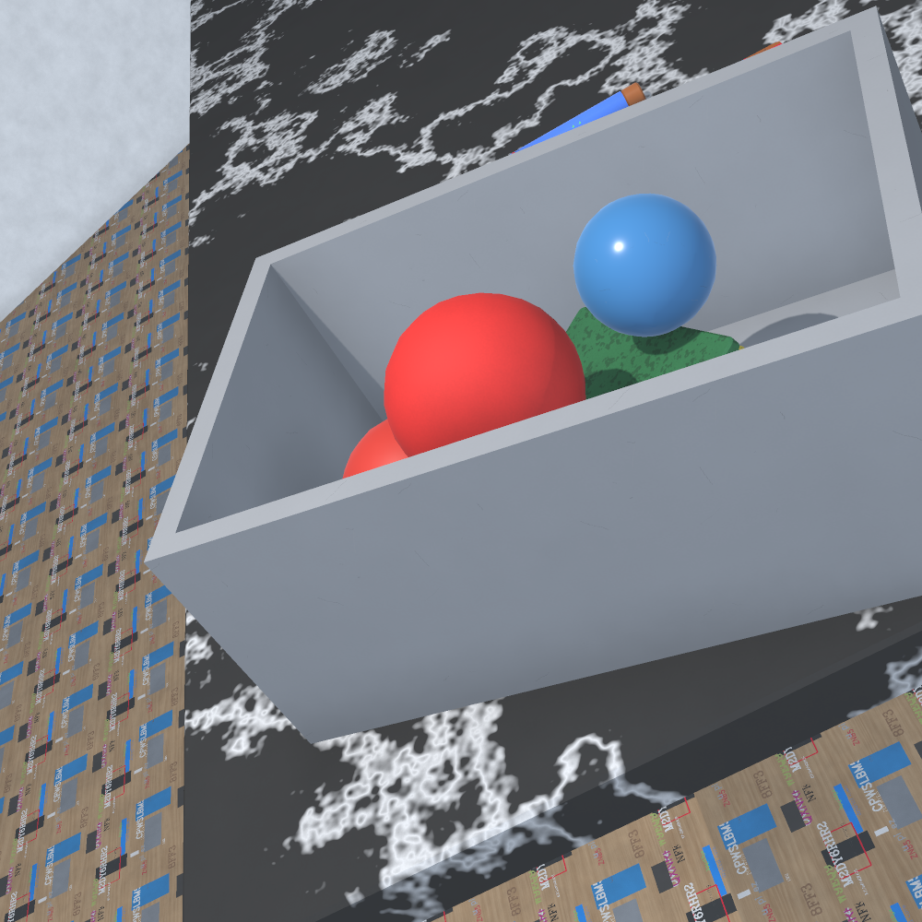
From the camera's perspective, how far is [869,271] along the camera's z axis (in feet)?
2.126

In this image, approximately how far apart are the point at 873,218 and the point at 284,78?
70.9 centimetres

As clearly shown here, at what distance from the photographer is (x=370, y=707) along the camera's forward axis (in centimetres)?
59.4

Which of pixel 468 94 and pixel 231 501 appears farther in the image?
pixel 468 94

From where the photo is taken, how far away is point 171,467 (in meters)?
2.817

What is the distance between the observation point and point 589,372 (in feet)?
2.035

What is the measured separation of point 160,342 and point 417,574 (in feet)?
9.199

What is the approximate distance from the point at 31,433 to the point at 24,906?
4.489ft

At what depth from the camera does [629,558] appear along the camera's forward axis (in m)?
0.518

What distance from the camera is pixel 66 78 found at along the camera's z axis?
12.536 ft

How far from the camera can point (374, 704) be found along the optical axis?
593mm

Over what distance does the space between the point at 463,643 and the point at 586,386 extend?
12.8 cm

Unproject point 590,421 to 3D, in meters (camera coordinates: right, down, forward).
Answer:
(0.043, -0.013, 0.477)

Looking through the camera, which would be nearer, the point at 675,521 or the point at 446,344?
the point at 675,521

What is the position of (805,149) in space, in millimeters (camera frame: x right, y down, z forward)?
(145, -131, 611)

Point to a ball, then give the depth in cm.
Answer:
[644, 265], 55.3 cm

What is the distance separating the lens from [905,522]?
492mm

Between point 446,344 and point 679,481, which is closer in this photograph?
point 679,481
